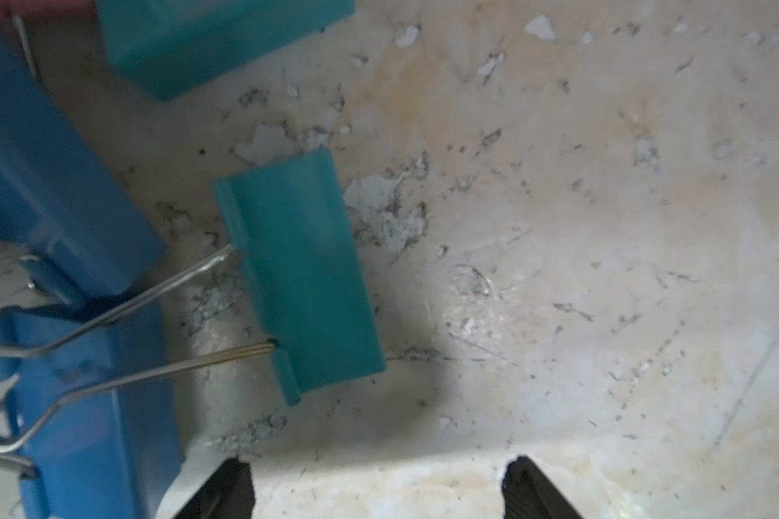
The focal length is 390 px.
[request] A point further along the ray from the teal binder clip @ (302, 278) past the blue binder clip @ (95, 419) lies on which side of the blue binder clip @ (95, 419), right or left?
[reply] left
[request] If a robot mixed up left and right and fetched what it thought was the right one of the teal binder clip @ (302, 278) and the blue binder clip @ (95, 419) in this image, which would it bring, the blue binder clip @ (95, 419) or the teal binder clip @ (302, 278)?
[reply] the blue binder clip
